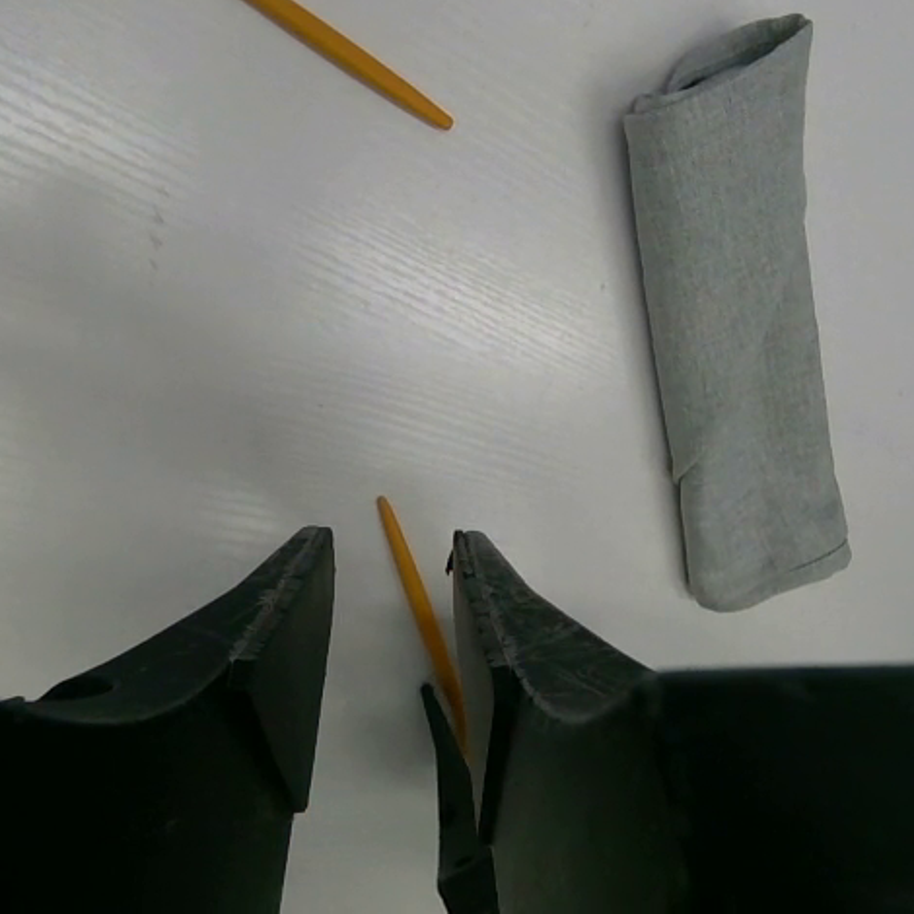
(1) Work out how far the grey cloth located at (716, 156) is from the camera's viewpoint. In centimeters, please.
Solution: 28.8 cm
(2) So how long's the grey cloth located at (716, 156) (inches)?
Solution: 10.4 in
